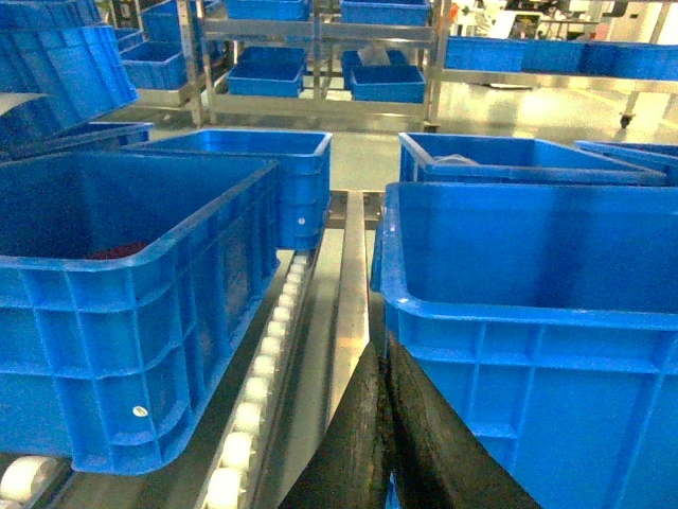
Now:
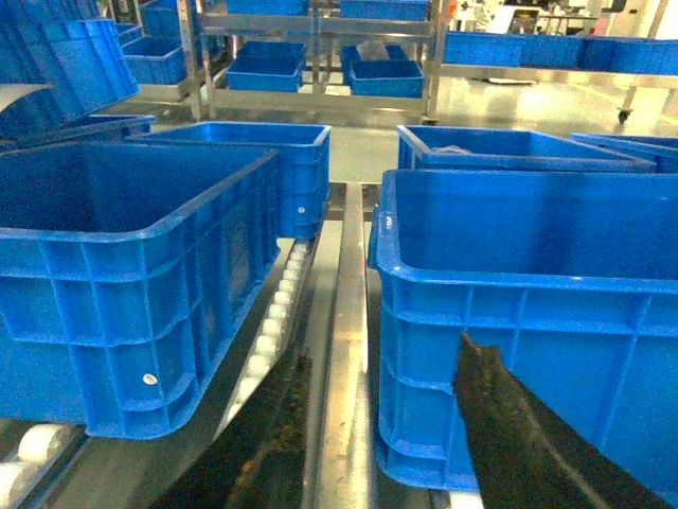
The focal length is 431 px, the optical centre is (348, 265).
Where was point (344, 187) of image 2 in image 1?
[346, 195]
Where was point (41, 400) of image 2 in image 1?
[25, 432]
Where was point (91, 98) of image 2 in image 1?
[88, 105]
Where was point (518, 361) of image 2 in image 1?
[533, 399]
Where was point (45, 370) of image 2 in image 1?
[28, 402]
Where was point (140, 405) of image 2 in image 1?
[130, 438]
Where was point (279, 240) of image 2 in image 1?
[278, 252]
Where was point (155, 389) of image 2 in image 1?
[145, 421]
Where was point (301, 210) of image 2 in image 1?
[301, 221]
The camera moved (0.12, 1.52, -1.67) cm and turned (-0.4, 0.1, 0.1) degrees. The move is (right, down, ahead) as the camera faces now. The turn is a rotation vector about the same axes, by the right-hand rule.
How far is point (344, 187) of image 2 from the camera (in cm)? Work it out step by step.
Match in image 1: (346, 195)
Lens distortion: small
Without the rotation = (346, 195) rotated by (0.4, -0.1, -0.1) degrees = (345, 192)
Disparity in y = 192 - 187 = 5 px, too small to triangulate
Estimated depth ≈ 100.6 cm
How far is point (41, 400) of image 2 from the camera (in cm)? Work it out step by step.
Match in image 1: (25, 432)
Lens distortion: small
Without the rotation = (25, 432) rotated by (0.4, -0.1, -0.1) degrees = (25, 429)
Disparity in y = 429 - 400 = 29 px
Pixels from centre = 429 - 265 = 164 px
Depth = (focal length × move down - pixels from centre × move ahead) / disparity = (431 × 1.52 - 164 × (-1.67)) / 29 = (655.12 - (-273.88)) / 29 = 929 / 29 = 32.0 cm
